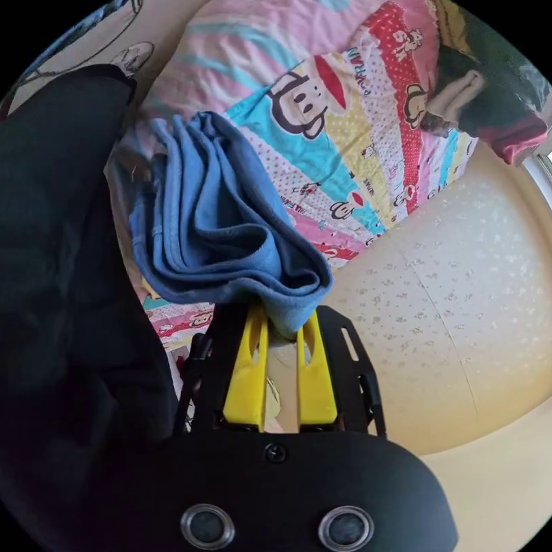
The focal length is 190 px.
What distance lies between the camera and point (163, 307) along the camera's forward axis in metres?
0.60

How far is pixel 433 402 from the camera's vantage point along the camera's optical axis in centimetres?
107.9

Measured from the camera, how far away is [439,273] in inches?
43.70

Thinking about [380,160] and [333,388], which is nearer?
[333,388]

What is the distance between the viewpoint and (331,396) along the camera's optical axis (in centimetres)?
6.2

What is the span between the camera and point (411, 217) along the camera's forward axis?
1.21m

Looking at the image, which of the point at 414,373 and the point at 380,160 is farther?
the point at 414,373

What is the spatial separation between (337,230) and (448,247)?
94.3 centimetres

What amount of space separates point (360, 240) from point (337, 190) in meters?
0.76

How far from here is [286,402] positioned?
211.1 cm

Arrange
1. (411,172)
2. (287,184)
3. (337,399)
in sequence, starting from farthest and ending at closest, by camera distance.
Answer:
(411,172)
(287,184)
(337,399)

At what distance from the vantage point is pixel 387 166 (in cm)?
54.9

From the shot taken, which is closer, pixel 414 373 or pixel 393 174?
pixel 393 174

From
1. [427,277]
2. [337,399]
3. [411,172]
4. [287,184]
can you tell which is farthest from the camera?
[427,277]

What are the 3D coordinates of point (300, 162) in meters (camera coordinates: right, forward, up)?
(0.050, 0.398, 0.257)

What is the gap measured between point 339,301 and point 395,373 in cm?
81.4

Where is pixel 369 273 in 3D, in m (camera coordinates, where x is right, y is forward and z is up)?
(0.752, 1.451, 0.036)

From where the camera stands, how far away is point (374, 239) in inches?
53.72

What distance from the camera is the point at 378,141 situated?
1.373 feet

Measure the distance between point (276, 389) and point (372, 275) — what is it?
1.81 metres

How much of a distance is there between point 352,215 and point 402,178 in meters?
0.28

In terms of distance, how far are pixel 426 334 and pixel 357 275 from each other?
74.5 cm

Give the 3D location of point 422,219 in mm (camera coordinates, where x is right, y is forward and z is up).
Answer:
(1065, 1158, 456)
